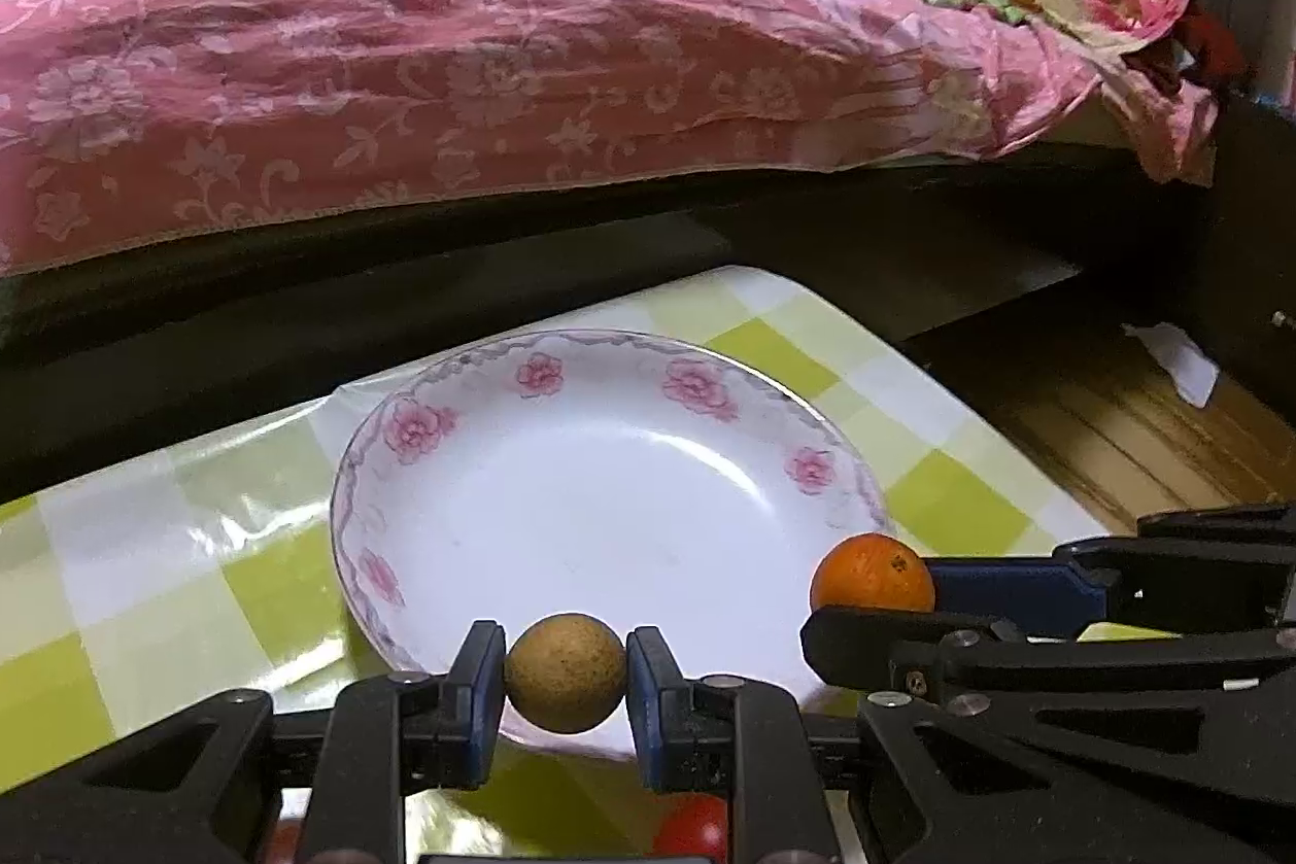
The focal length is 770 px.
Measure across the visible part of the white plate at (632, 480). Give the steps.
True size ≈ 18.0 cm
Edge pixels: (334, 488), (890, 527)
Apparent size = sqrt((890 - 334)^2 + (527 - 488)^2) = 557 px
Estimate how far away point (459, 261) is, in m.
0.310
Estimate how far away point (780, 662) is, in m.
0.226
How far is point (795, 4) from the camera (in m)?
0.360
